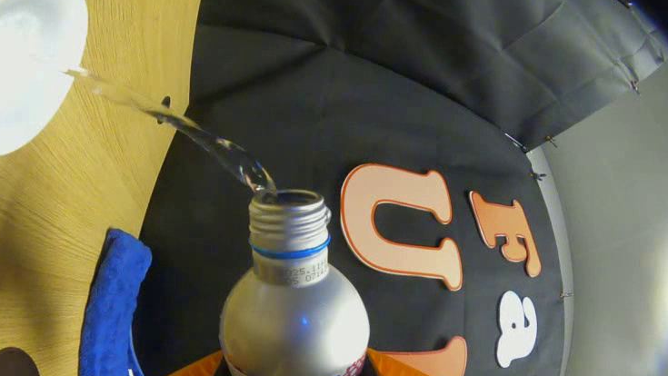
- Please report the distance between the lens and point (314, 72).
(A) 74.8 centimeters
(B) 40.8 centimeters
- A
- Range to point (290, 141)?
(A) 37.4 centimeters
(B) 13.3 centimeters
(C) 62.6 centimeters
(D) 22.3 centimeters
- C
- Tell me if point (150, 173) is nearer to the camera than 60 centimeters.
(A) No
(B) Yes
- B
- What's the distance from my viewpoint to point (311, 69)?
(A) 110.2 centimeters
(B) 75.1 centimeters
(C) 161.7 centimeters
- B
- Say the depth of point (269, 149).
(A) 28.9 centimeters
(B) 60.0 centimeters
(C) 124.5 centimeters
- B
